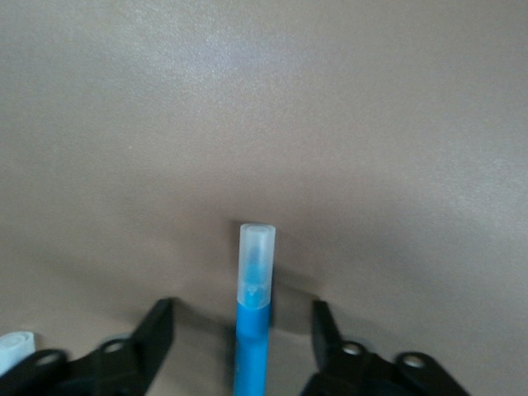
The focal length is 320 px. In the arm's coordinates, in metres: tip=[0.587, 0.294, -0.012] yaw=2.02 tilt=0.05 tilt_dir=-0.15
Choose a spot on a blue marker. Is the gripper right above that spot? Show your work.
Blue marker: pixel (252, 330)
Spot straight below the gripper: (244, 315)
Error right in the picture ~ 0.004 m
Error up in the picture ~ 0.002 m
Picture right, in the arm's axes = (cos(yaw), sin(yaw)) = (cos(2.02), sin(2.02)) = (-0.434, 0.901)
Picture up, in the arm's axes = (-sin(yaw), cos(yaw)) = (-0.901, -0.434)
Move = error right * picture right + error up * picture up = 0.004 * (-0.434, 0.901) + 0.002 * (-0.901, -0.434) = (-0.004, 0.003) m
Target = tip + move = (0.587, 0.294) + (-0.004, 0.003) = (0.583, 0.297) m
Length of the move = sqrt((-0.004)**2 + 0.003**2) = 0.005 m
Lined up (within 0.02 m)? 0.005 < 0.02, so yes
